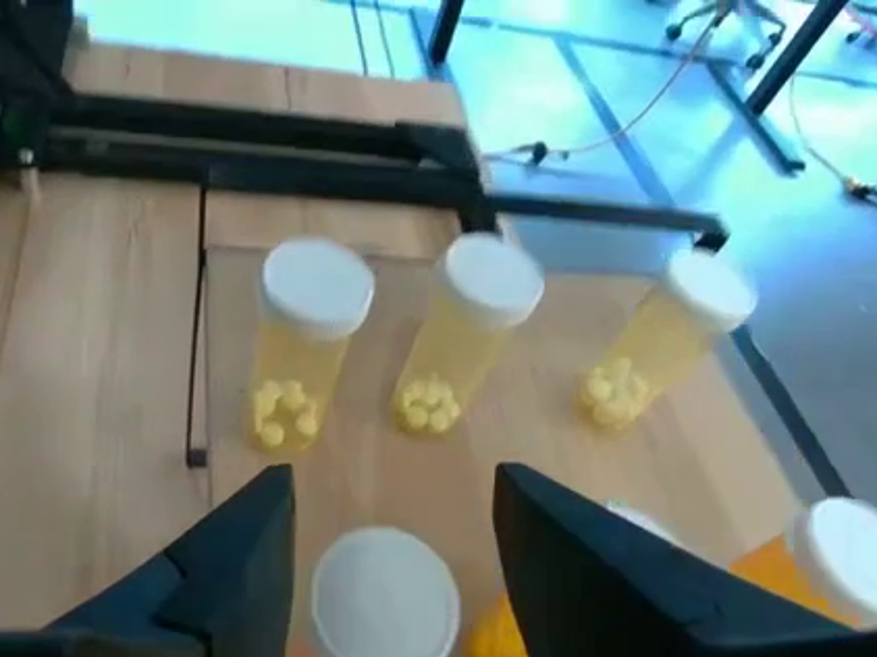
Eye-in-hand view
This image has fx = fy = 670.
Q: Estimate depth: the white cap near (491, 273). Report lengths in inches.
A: Estimated at 6.7 in.
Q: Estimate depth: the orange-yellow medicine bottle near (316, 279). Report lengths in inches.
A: Estimated at 6.1 in.
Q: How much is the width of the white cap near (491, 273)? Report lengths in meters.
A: Approximately 0.027 m.
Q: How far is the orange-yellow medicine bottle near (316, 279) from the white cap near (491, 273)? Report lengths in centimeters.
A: Just about 4.6 cm.
